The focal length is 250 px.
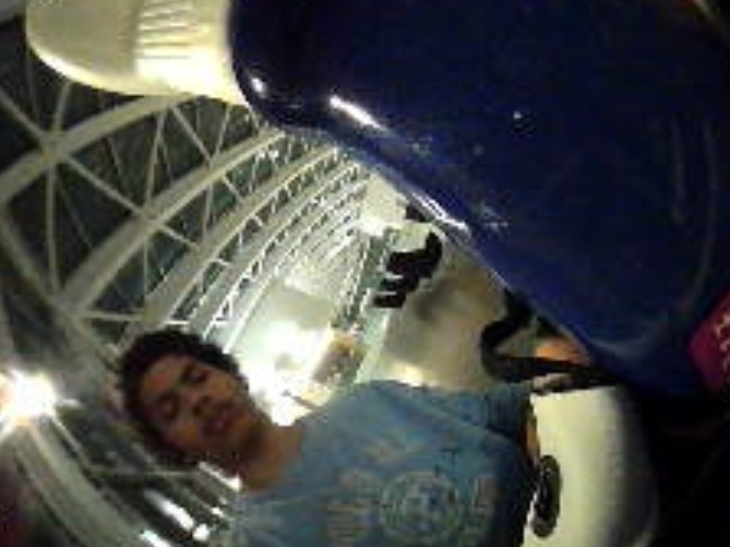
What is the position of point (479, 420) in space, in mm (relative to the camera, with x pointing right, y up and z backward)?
(208, -276, -417)

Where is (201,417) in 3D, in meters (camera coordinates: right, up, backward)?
(-0.260, -0.252, -0.346)

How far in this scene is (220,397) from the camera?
38.3 cm

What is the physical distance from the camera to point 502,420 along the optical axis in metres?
0.40

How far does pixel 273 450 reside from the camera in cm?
38.6

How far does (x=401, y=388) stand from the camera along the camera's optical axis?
1.607 feet

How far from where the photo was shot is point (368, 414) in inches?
17.11

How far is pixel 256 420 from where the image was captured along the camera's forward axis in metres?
0.41

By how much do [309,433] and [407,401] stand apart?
0.607 feet

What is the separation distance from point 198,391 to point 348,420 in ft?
0.86

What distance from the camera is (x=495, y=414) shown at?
1.371 feet

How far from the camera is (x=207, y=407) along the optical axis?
1.177 feet

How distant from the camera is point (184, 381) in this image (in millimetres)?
364

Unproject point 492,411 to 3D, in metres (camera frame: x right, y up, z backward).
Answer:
(0.237, -0.265, -0.427)
